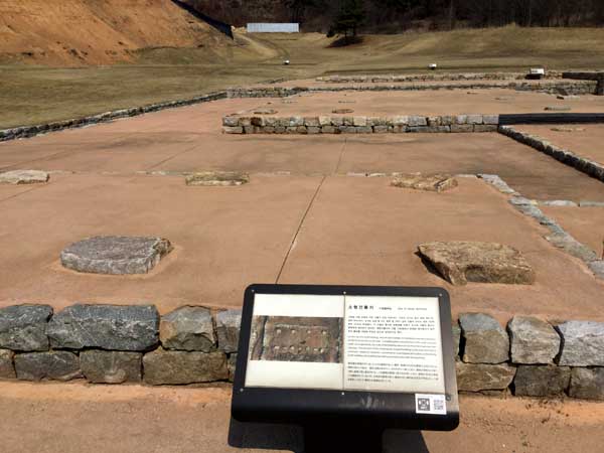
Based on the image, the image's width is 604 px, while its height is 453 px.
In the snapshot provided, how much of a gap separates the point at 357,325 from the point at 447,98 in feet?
63.6

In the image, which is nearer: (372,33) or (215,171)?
(215,171)

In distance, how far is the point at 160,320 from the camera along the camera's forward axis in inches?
135

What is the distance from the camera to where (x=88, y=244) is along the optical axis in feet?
15.3

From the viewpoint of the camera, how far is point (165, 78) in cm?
3092

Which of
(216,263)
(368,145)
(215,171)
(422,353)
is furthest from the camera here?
(368,145)

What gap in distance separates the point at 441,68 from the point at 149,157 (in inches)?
1230

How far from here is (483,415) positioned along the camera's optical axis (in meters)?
3.15

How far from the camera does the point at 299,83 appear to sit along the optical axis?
29.4 m

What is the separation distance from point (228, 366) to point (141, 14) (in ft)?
174

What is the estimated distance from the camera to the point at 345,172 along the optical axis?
8.68 meters

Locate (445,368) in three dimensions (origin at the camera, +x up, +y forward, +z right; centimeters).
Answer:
(-68, 241, 69)

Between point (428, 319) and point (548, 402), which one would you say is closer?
point (428, 319)

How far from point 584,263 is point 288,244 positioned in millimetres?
2683

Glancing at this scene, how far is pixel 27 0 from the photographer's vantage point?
38656mm

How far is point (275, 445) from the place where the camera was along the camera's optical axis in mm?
2928

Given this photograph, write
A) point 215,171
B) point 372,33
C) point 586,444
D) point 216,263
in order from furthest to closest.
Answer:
point 372,33 > point 215,171 > point 216,263 > point 586,444

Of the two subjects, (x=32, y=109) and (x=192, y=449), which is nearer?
(x=192, y=449)

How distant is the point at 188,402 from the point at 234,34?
63.0m

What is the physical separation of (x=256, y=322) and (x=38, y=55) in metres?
37.0

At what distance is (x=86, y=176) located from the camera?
8328 mm

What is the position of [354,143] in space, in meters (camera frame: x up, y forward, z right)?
(1.96, 11.91, 1.25)

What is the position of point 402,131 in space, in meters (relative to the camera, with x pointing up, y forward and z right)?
(2.51, 13.27, 2.64)
